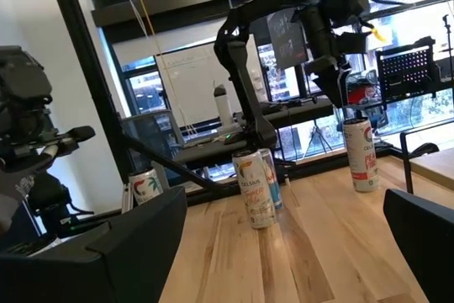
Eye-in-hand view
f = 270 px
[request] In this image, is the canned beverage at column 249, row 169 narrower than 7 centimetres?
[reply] Yes
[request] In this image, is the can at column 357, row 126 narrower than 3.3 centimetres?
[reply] No
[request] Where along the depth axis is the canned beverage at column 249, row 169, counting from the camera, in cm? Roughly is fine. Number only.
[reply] 52
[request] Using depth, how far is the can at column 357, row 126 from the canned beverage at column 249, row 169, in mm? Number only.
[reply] 239
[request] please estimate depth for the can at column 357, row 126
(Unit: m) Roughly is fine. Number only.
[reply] 0.56
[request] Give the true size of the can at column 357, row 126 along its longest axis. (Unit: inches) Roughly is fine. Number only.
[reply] 6
